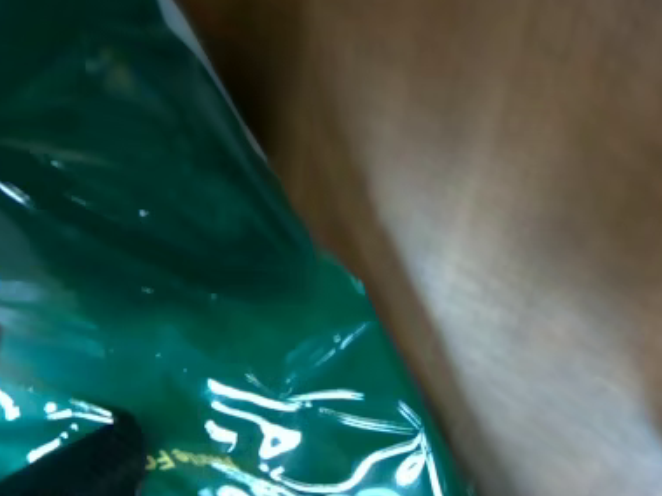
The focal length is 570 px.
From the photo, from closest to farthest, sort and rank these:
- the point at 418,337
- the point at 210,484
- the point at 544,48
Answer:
1. the point at 544,48
2. the point at 418,337
3. the point at 210,484

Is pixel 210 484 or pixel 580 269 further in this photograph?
pixel 210 484

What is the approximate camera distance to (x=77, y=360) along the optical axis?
0.318 feet

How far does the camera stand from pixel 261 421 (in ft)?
0.314

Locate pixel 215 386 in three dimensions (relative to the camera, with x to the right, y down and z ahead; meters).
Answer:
(-0.018, 0.022, 0.094)

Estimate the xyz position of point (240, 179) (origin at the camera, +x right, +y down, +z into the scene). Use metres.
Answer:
(-0.011, -0.009, 0.076)

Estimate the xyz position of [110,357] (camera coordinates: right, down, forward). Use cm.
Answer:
(-3.4, 1.7, 9.5)

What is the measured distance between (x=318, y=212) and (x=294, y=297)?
1.4 cm

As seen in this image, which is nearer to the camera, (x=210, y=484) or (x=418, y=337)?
(x=418, y=337)

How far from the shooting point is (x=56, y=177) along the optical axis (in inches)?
3.19

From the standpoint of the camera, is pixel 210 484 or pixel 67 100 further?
pixel 210 484

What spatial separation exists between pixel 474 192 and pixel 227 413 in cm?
5.5

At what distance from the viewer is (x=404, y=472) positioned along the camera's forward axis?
0.319 ft

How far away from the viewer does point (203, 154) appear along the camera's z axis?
75 mm

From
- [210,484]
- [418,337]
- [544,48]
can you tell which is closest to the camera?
[544,48]

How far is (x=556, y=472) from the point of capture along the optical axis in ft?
0.313

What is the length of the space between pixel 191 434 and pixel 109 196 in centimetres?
4.3

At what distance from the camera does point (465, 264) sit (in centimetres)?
7.7

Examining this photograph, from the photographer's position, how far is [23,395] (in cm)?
10.5

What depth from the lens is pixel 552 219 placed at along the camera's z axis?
0.236ft

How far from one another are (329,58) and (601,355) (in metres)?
0.058

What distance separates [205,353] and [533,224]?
53 millimetres

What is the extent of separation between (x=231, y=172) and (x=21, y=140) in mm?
27
